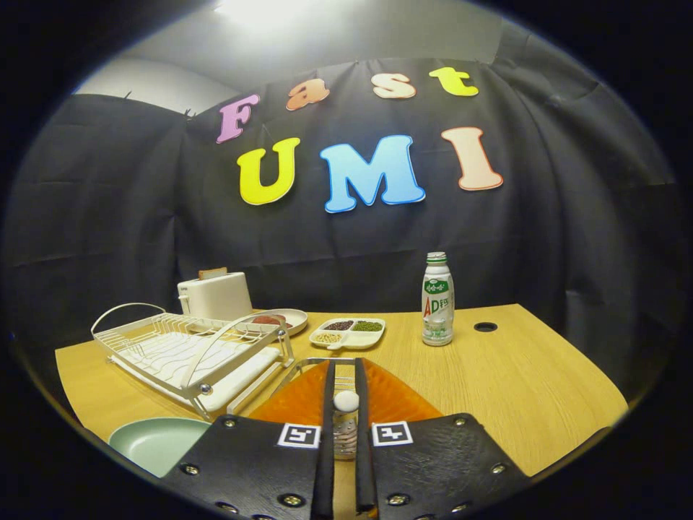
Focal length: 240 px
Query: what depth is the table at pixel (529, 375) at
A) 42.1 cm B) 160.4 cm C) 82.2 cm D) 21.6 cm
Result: D) 21.6 cm
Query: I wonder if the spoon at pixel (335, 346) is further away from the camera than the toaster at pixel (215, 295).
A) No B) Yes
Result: A) No
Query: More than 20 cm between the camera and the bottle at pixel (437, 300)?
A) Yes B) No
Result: A) Yes
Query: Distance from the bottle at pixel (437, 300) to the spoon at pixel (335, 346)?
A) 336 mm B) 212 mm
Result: B) 212 mm
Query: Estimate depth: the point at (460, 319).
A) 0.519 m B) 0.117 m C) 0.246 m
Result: A) 0.519 m
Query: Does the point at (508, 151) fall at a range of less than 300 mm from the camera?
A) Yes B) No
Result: B) No
